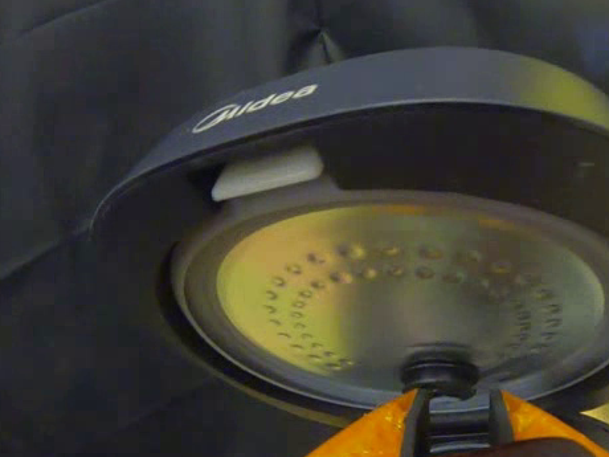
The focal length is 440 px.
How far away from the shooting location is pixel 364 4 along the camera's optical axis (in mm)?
711

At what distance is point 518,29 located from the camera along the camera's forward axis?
50.5cm

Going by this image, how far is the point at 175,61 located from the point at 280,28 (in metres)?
0.236

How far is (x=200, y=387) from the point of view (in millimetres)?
866

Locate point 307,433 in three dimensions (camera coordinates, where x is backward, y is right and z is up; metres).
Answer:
(-0.979, -0.035, -0.590)

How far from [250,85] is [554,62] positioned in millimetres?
577

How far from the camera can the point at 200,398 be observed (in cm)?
86.9

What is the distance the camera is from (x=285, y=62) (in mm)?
836

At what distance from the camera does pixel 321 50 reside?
847 millimetres

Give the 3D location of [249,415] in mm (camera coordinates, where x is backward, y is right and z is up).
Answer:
(-918, -166, -490)

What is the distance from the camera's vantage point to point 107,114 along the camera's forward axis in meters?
0.740

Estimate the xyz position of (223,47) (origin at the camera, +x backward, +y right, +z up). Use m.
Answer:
(-0.787, -0.196, 0.405)

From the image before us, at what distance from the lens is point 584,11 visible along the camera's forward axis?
408mm

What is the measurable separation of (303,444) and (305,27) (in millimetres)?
1124

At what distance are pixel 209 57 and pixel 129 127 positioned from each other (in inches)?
8.71

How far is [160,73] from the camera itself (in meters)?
0.759
